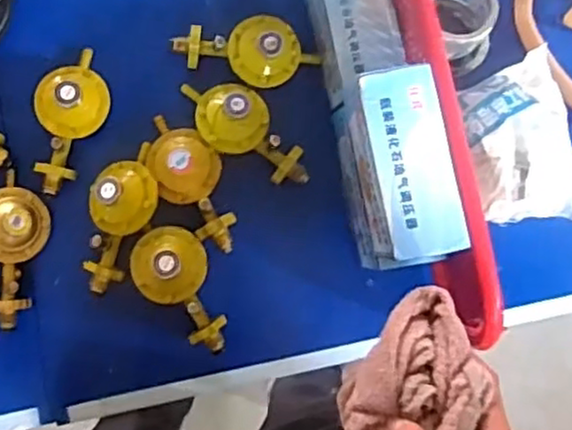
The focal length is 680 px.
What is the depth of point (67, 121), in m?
0.739
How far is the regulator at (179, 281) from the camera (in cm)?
74.1
